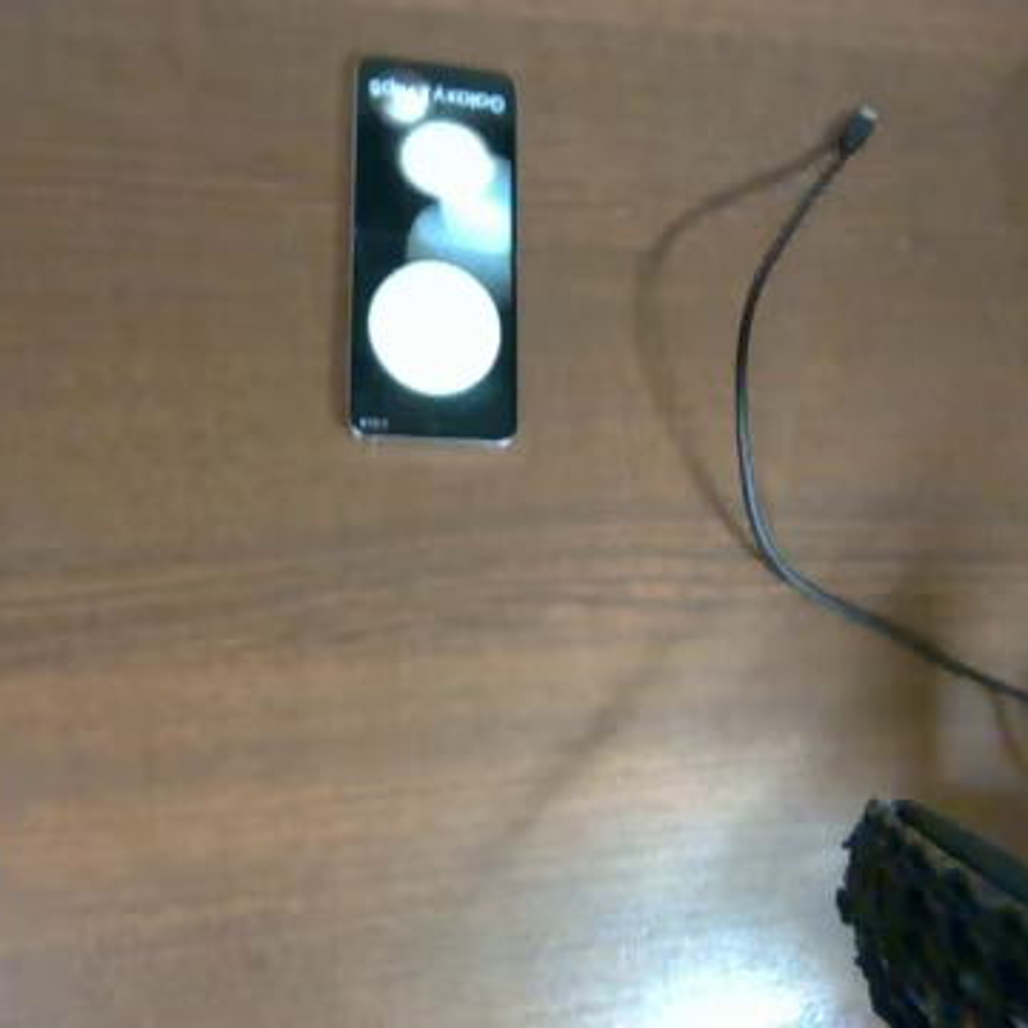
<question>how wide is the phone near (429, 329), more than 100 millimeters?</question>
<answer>nope</answer>
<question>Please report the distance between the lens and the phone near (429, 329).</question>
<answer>about 38.9 centimeters</answer>
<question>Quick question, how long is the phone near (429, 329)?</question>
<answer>about 16.7 centimeters</answer>
